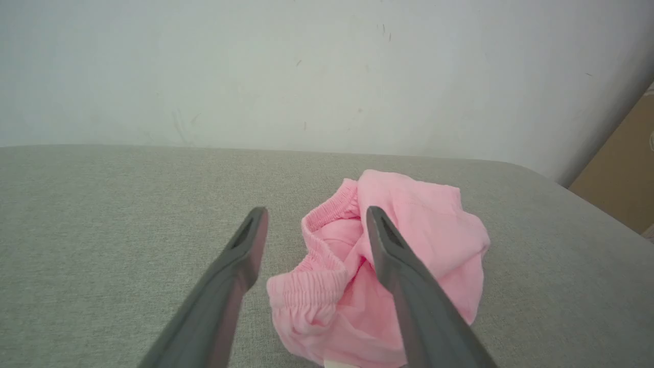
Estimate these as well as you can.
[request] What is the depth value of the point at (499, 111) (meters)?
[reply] 0.708 meters.
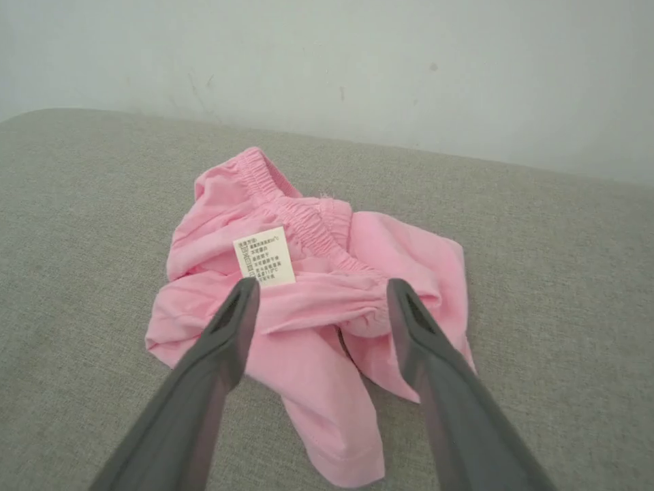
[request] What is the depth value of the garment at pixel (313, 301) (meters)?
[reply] 0.151 meters.
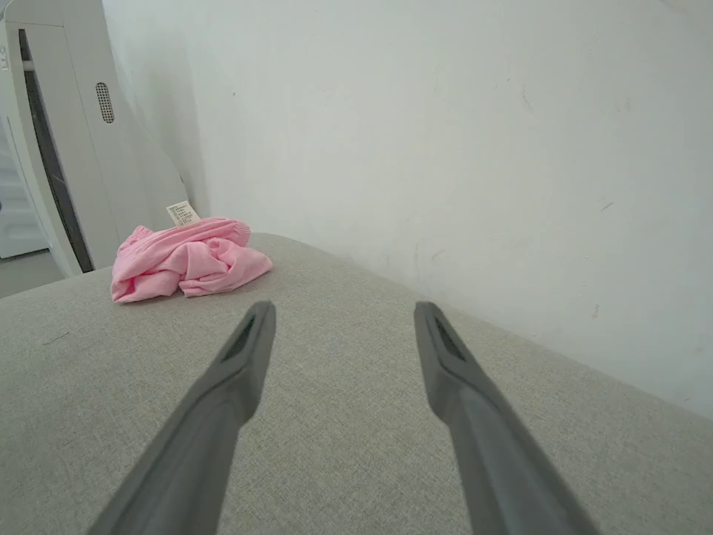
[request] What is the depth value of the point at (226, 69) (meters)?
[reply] 0.828 meters.
